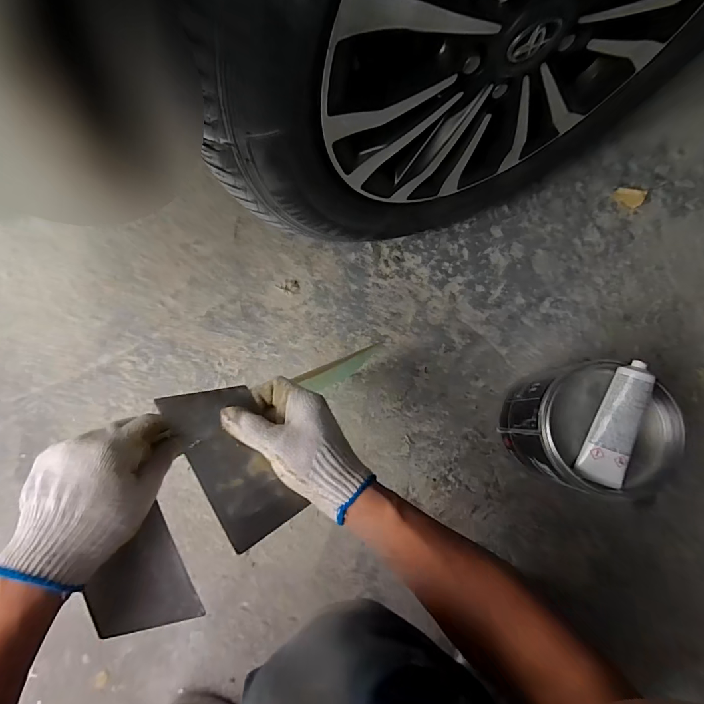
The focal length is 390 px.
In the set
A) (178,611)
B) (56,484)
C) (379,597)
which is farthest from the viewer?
(379,597)

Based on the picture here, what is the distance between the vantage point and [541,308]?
1.989 ft

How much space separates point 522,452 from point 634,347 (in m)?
0.265

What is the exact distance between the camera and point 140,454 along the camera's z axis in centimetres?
30.1

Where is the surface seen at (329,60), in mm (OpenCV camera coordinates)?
(-16, -205, 273)

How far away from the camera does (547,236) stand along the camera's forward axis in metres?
0.623

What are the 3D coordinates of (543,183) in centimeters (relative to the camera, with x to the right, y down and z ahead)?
(31.2, -27.4, 63.2)

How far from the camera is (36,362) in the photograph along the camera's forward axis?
2.118 ft

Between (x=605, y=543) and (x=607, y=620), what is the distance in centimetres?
10.5

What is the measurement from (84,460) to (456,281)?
52.8cm

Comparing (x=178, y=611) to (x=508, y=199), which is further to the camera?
(x=508, y=199)

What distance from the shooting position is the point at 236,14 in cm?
21.5

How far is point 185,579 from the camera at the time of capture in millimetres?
313

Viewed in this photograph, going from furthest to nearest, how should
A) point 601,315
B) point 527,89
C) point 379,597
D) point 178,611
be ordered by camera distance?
point 601,315, point 379,597, point 527,89, point 178,611

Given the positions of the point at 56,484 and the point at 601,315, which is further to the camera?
the point at 601,315

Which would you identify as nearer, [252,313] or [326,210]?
[326,210]

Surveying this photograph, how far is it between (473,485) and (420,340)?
0.745 feet

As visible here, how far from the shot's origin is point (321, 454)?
318 millimetres

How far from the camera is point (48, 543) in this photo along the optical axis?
256 mm

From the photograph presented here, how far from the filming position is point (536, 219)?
62.7 cm

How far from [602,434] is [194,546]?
564 millimetres

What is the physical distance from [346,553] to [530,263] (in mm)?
526

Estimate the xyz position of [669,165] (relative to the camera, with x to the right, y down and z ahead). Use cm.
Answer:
(51.4, -30.2, 63.0)
